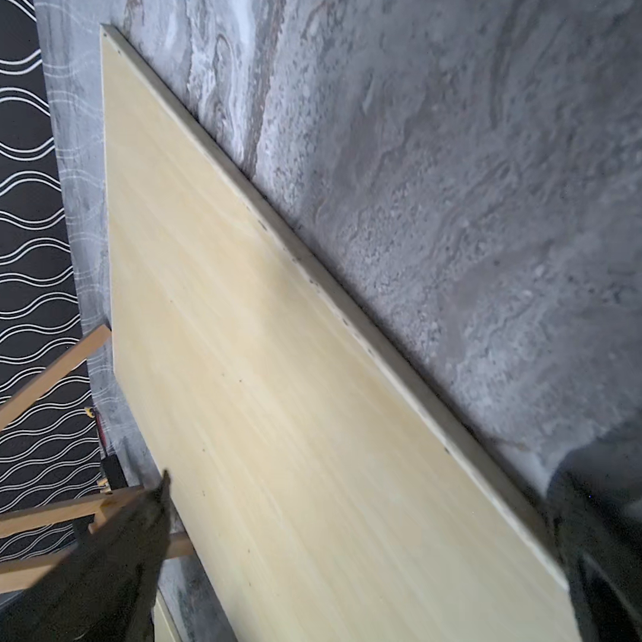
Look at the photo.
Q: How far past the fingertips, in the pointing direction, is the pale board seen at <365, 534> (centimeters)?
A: 3.0 cm
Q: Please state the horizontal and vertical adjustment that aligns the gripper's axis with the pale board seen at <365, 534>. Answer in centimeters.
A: 0.1 cm left, 5.2 cm down
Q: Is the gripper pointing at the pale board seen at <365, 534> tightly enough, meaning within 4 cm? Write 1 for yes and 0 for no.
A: 0
